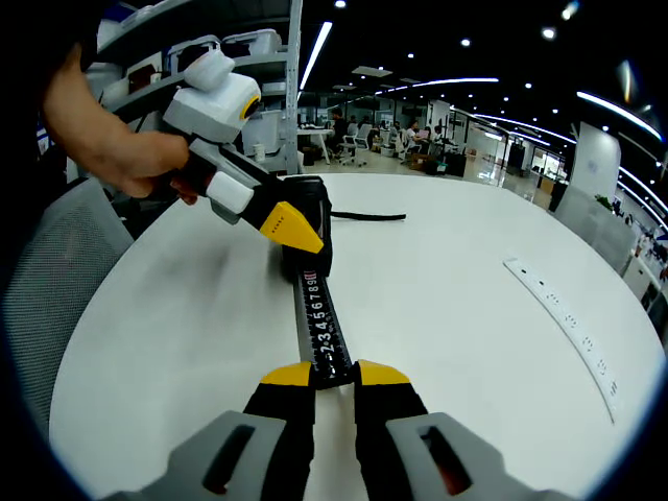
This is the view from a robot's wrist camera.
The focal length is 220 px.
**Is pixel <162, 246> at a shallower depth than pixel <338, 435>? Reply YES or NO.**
NO

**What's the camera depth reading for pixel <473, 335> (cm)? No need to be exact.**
~16 cm

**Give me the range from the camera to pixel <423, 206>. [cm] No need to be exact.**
~40 cm

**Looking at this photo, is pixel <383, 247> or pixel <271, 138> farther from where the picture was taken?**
Pixel <271, 138>

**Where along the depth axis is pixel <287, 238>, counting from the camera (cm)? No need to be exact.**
~17 cm

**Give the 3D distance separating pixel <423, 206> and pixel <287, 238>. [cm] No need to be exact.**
~32 cm

